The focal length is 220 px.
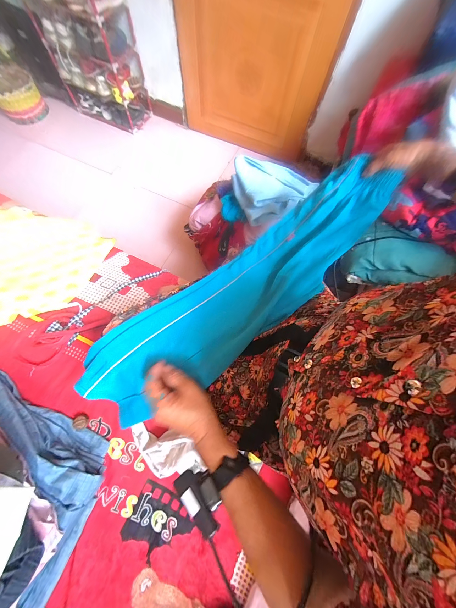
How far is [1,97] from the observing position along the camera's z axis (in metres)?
1.31

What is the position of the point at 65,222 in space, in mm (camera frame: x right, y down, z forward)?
(-471, -235, 626)

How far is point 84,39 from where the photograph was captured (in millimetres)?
1097

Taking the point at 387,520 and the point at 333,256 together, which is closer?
the point at 387,520

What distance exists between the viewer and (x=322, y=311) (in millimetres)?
419

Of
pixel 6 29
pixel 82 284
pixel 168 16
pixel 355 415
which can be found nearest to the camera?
pixel 355 415

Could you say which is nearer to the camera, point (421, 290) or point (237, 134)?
point (421, 290)

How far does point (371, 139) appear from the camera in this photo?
2.273 feet

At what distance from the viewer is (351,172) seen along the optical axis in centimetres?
47.4

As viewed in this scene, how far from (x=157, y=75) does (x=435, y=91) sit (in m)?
1.46

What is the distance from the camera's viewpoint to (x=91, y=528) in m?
0.43

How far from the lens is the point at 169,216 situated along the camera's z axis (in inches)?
47.91

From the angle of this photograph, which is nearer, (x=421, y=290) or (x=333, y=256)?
(x=421, y=290)

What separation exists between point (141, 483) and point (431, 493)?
1.741ft

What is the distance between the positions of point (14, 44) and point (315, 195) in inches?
83.75

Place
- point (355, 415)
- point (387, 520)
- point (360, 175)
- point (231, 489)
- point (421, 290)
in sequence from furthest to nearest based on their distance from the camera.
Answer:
point (360, 175), point (231, 489), point (421, 290), point (355, 415), point (387, 520)

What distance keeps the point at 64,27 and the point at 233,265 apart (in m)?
1.72

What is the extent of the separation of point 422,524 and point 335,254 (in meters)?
0.47

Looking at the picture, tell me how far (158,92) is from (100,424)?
1.86m

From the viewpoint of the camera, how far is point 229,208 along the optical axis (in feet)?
2.54

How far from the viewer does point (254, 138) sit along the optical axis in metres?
1.29

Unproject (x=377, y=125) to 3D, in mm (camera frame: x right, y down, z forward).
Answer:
(459, -549, 665)

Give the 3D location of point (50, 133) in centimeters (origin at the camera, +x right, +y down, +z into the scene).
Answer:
(-122.9, -117.7, 149.8)
